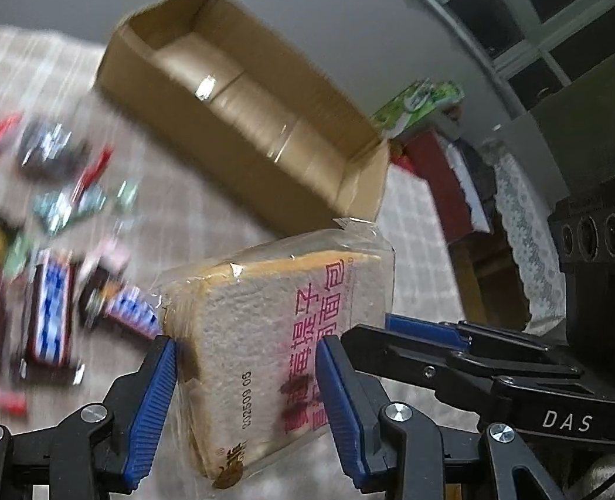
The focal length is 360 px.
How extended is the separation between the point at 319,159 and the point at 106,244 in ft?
0.804

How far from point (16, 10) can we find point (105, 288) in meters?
0.721

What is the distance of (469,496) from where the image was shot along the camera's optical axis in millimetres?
63

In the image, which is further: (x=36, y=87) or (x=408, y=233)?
(x=408, y=233)

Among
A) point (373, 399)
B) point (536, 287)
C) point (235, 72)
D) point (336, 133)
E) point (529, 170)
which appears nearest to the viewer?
point (373, 399)

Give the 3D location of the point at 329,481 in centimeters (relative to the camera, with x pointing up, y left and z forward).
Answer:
(-18.1, -2.4, 24.3)

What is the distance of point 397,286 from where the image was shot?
0.402 meters

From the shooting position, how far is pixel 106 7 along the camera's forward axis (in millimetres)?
515

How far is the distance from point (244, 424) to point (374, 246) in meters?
0.094

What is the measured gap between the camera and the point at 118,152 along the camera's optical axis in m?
0.233

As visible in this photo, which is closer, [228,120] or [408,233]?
[228,120]

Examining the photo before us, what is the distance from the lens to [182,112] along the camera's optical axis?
9.19 inches

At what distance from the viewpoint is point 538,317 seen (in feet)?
3.456

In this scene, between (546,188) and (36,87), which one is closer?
(36,87)

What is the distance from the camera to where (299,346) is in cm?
13.0

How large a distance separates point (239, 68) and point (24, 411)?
373 millimetres

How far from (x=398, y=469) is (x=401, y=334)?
0.259 ft

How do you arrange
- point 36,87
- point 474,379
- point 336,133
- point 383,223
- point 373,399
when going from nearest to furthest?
point 373,399 < point 474,379 < point 36,87 < point 336,133 < point 383,223

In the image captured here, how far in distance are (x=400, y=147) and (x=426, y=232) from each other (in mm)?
546

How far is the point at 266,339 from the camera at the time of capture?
0.117m

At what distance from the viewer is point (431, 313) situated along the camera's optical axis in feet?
1.416

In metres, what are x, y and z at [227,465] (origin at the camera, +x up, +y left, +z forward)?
(-0.083, 0.028, 0.119)

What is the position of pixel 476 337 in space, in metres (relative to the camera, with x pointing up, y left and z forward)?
(-0.046, -0.093, 0.177)
